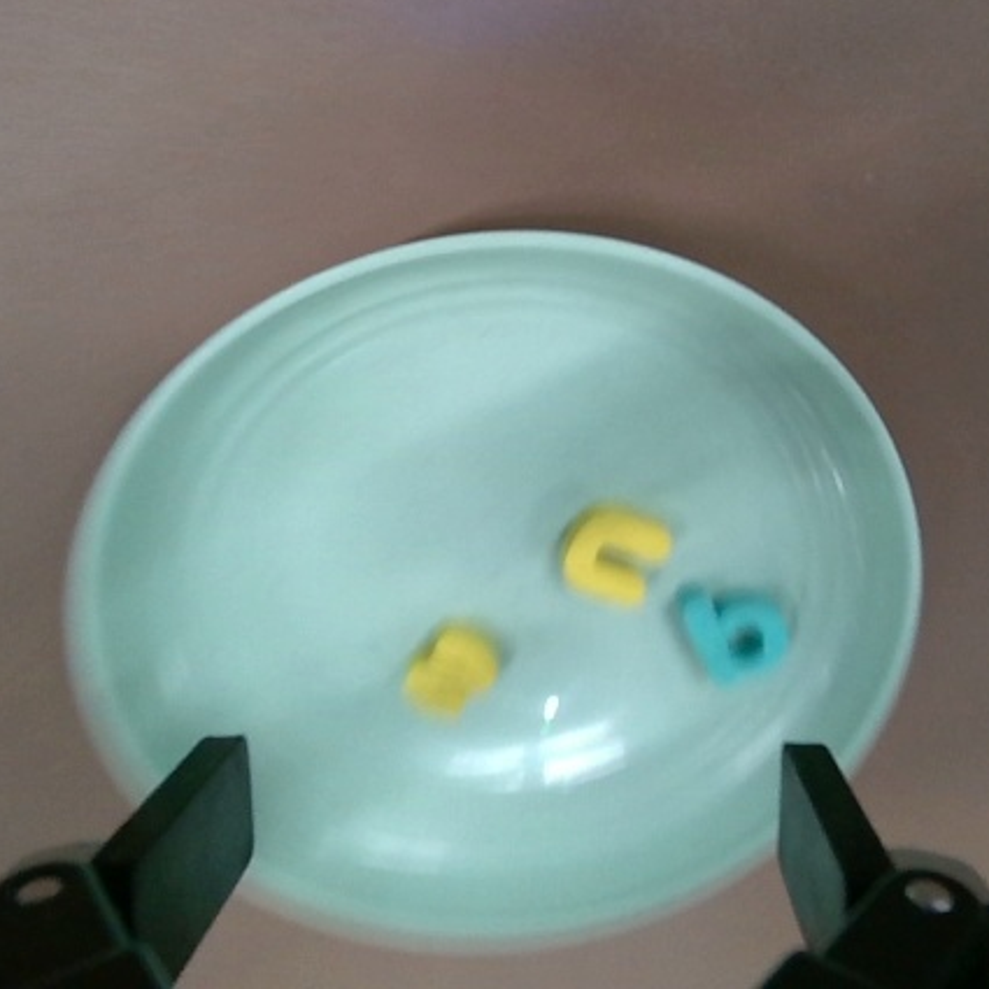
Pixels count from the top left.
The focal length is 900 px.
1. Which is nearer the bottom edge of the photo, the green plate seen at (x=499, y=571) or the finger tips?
the finger tips
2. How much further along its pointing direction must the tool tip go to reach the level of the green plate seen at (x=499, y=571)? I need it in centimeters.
7.0 cm
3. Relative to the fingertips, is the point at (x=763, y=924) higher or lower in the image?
lower
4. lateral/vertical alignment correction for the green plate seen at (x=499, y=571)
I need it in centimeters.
1.0 cm left and 1.7 cm up
